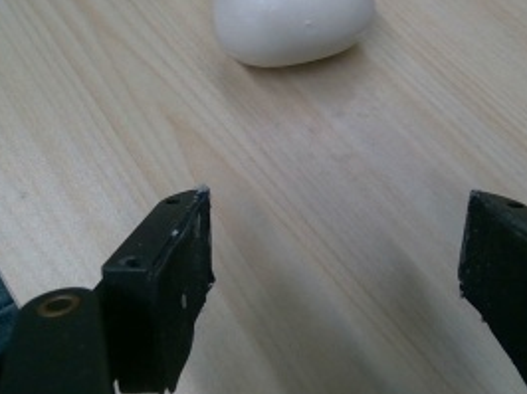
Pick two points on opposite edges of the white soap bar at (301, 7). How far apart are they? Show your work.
Physical size ≈ 5.0 cm
Edges: (214, 7), (373, 7)
Apparent size = 373 - 214 = 159 px
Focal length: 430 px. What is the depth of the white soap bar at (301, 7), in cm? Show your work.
Distance = focal length · physical size / apparent size = 430 · 5.0 / 159 = 13.5 cm
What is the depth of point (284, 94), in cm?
14.8
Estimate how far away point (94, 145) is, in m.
0.142
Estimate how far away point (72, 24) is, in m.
0.159
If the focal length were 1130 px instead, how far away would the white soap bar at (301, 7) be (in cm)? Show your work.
Distance = focal length · physical size / apparent size = 1130 · 5.0 / 159 = 35.5 cm
